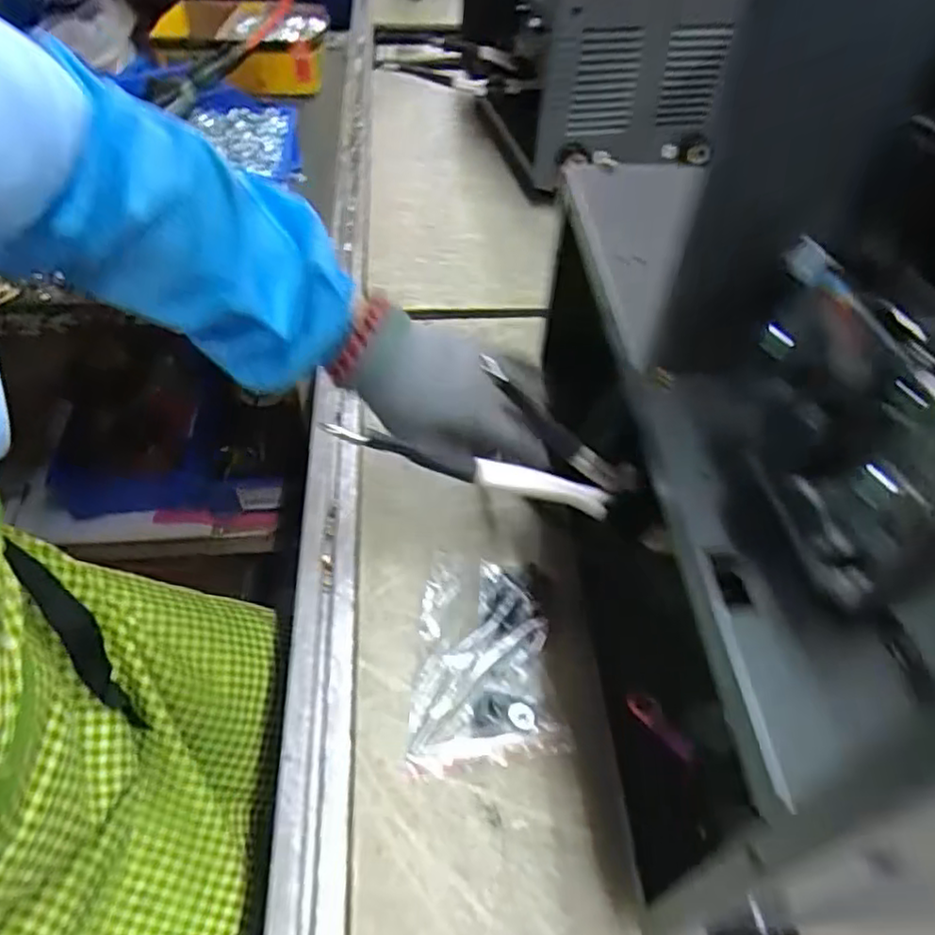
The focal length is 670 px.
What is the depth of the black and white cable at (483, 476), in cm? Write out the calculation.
Opposite edges: (321, 424), (608, 507)
Actual size: about 14.3 cm
Size in the image = sqrt((608 - 321)^2 + (507 - 424)^2) = 299 px
Distance from the camera = focal length * actual size / size in the image = 670 * 14.3 / 299 = 32.0 cm
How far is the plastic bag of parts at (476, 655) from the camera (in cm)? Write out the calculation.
Opposite edges: (485, 560), (485, 759)
Actual size: about 13.0 cm
Size in the image = 759 - 560 = 199 px
Distance from the camera = focal length * actual size / size in the image = 670 * 13.0 / 199 = 43.8 cm
